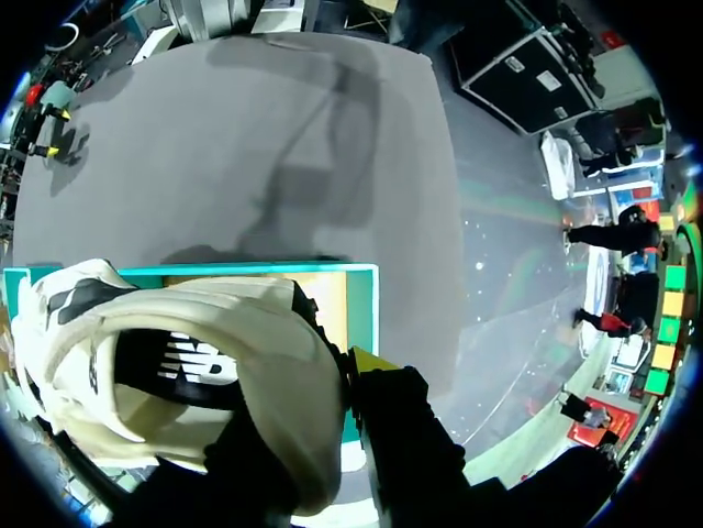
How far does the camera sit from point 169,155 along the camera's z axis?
33.8 cm

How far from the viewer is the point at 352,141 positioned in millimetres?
426

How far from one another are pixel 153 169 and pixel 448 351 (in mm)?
789

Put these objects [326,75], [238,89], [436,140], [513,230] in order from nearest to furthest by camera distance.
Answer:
[238,89] → [326,75] → [436,140] → [513,230]

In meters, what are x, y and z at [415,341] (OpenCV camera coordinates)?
(0.159, 0.173, 0.477)

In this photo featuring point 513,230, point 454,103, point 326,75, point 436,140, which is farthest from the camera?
point 513,230

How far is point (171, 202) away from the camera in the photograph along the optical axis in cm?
34.8

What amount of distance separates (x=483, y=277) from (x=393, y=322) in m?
1.388

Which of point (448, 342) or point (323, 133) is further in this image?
point (448, 342)

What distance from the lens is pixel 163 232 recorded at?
1.133ft

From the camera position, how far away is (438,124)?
47.8cm

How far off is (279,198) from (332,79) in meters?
0.315

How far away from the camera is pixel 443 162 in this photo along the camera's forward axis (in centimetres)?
48.2

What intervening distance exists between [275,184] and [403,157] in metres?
0.275

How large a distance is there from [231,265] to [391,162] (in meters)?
0.368

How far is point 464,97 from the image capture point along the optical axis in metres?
1.417

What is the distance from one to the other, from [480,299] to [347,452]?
1.463 metres

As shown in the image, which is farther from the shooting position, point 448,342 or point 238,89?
point 448,342

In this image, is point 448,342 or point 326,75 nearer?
point 326,75

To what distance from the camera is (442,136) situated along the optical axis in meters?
0.481

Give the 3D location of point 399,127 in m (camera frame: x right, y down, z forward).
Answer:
(0.126, -0.307, 0.451)

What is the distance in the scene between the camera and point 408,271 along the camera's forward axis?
0.464 metres

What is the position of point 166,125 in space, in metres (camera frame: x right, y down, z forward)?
(-0.387, -0.299, 0.328)
